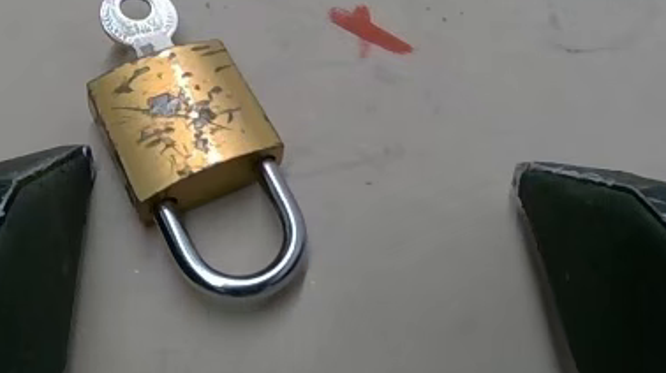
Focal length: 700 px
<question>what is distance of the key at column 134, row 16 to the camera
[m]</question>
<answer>0.125 metres.</answer>
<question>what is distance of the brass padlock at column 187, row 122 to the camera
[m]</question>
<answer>0.104 metres.</answer>
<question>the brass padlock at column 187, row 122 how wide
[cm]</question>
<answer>2.4 centimetres.</answer>
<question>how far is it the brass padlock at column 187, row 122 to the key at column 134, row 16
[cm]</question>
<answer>3.1 centimetres.</answer>
